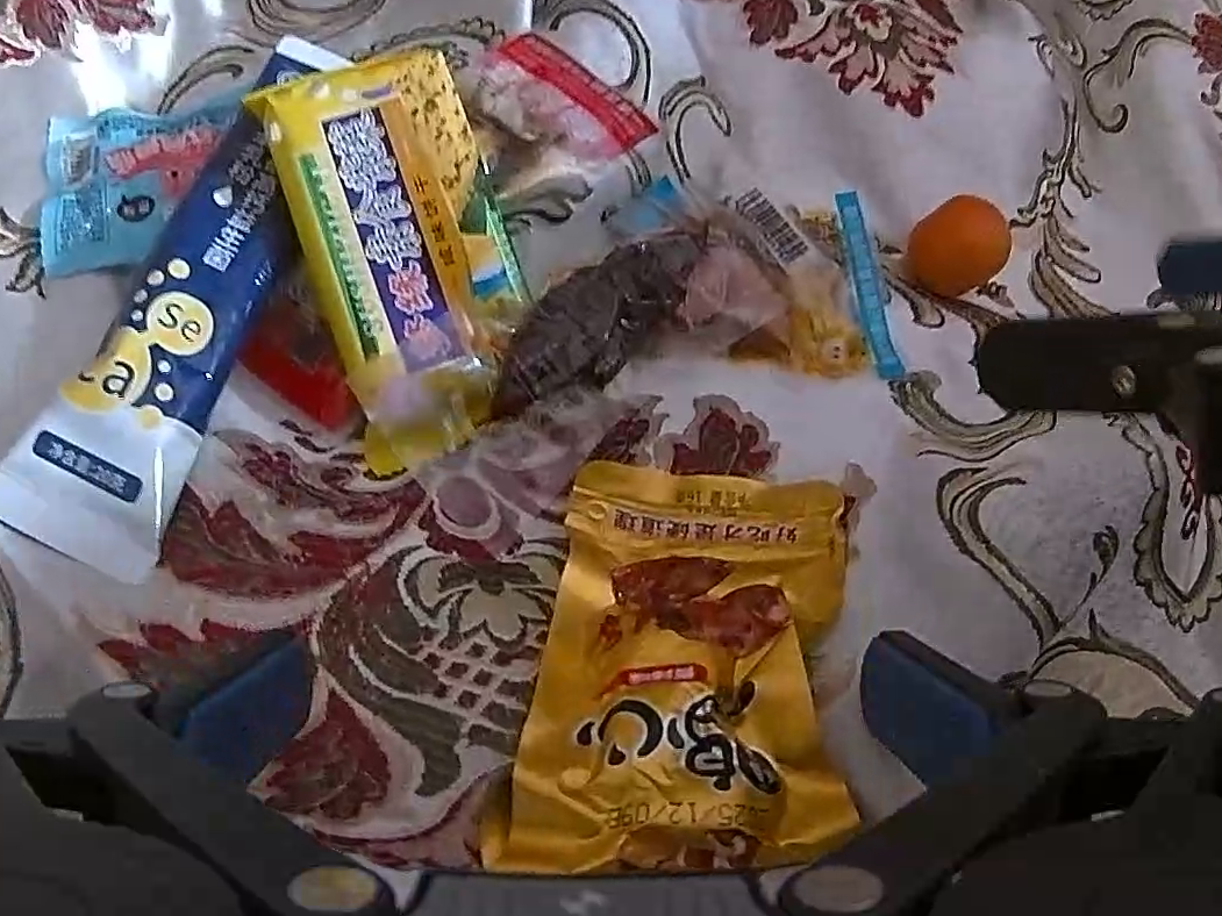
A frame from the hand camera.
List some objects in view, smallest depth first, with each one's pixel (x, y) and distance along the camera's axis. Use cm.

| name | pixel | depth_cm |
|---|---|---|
| yellow snack packet | [672, 723] | 14.8 |
| yellow snack packet | [369, 159] | 20.9 |
| dark brown wrapped snack | [588, 326] | 21.6 |
| light blue snack packet | [116, 177] | 22.0 |
| red and clear packet | [291, 349] | 22.1 |
| clear plastic snack packet | [821, 331] | 25.3 |
| red and clear packet | [526, 86] | 25.7 |
| orange fruit | [964, 243] | 25.8 |

